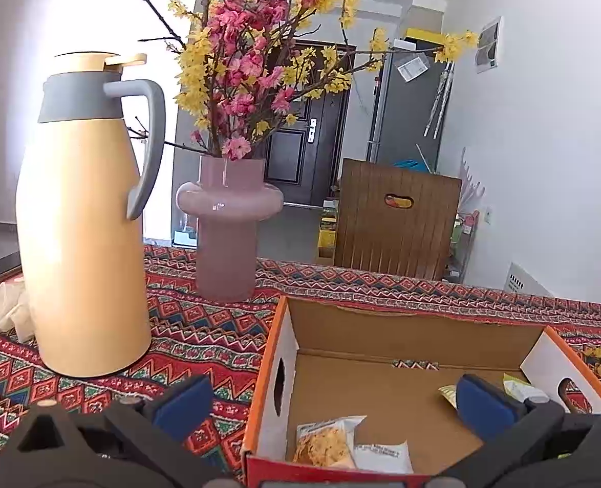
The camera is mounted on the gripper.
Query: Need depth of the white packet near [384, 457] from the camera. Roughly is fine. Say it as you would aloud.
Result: two hundred seventy millimetres
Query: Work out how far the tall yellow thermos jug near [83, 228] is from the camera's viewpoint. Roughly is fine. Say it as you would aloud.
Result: two hundred ninety-five millimetres
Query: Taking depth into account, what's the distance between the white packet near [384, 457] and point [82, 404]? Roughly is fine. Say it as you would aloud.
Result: two hundred seventy-four millimetres
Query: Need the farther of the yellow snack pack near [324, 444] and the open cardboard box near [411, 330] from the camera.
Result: the open cardboard box
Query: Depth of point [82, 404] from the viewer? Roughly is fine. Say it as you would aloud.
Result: two hundred eighty-nine millimetres
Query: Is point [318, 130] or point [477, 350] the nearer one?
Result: point [477, 350]
